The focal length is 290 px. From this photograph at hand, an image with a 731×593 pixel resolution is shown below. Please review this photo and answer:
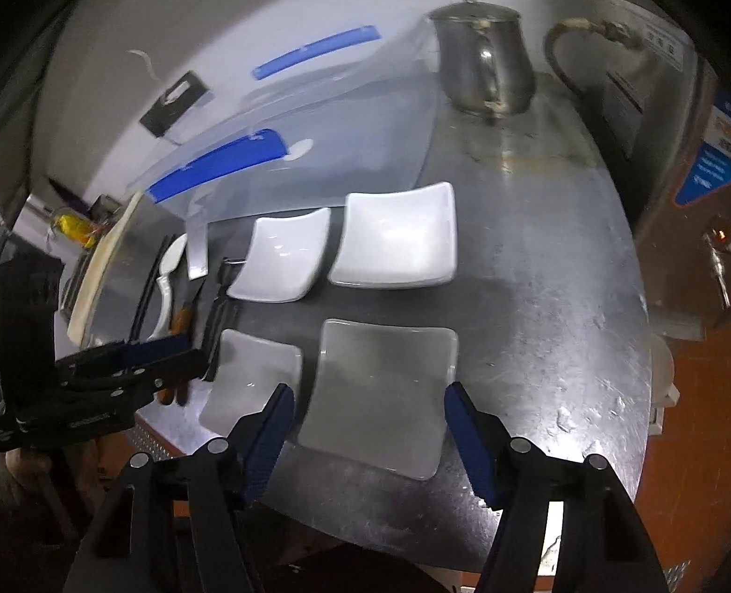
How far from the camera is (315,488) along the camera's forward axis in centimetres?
16.7

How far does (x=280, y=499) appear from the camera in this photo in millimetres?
171

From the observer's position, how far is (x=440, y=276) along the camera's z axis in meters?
0.156

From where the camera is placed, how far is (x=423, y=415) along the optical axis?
0.152 m

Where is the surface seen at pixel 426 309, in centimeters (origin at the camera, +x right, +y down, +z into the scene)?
(4.2, 0.9, 19.6)

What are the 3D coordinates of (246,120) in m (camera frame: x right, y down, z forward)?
(-0.082, -0.123, 0.161)

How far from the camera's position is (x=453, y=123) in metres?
0.262

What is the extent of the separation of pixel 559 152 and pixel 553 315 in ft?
0.554

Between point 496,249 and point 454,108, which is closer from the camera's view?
point 496,249

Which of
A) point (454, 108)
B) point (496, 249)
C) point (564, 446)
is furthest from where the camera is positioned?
point (454, 108)

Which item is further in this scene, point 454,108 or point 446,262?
point 454,108

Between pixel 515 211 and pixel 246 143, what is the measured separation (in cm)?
21.3

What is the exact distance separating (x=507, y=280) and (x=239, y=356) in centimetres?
19.8

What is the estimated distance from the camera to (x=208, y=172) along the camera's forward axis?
218mm

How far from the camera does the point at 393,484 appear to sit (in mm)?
151

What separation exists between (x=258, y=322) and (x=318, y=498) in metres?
0.160

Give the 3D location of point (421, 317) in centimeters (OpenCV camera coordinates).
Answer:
(3.8, 1.5, 19.5)

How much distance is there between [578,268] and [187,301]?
1.339 ft

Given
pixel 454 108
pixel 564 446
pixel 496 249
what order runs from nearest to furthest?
pixel 564 446, pixel 496 249, pixel 454 108

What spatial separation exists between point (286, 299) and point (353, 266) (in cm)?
5.1

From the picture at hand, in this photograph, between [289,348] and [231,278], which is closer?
[289,348]

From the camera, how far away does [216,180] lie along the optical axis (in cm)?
22.4

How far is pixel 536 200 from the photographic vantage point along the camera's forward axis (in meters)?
0.195
